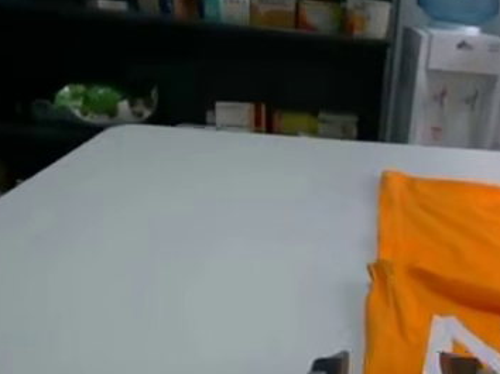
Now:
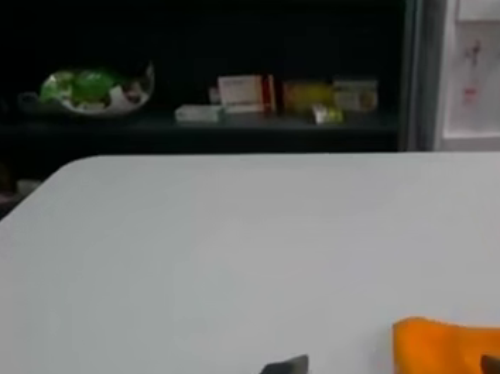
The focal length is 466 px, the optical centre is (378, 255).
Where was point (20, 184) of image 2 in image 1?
[18, 181]
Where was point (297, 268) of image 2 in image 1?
[278, 190]
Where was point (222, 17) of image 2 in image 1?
[225, 51]
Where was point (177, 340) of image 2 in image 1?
[199, 214]
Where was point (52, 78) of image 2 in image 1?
[66, 89]
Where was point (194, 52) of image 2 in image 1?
[196, 79]
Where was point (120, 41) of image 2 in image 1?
[131, 64]
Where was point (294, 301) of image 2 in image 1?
[275, 204]
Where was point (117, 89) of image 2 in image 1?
[125, 102]
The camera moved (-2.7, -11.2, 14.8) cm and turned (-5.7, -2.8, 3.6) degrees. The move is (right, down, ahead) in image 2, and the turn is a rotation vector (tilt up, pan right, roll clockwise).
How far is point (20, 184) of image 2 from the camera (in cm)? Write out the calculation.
Match in image 1: (18, 181)
Lens distortion: too large to triangulate
Depth ≈ 162.8 cm
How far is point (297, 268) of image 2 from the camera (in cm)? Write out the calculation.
Match in image 1: (278, 190)
Lens distortion: small
With the camera's turn undone = (278, 190) rotated by (5.7, 2.8, -3.6) degrees = (295, 149)
Parallax in y = 149 - 268 = -119 px
Pixels from centre = 149 - 255 = -106 px
Depth = (focal length · move down - pixels from centre · move ahead) / parallax = (466 · (-11.2) - (-106) · 14.8) / (-119) = (-5219.2 - (-1568.8)) / (-119) = -3650.4 / (-119) = 30.7 cm
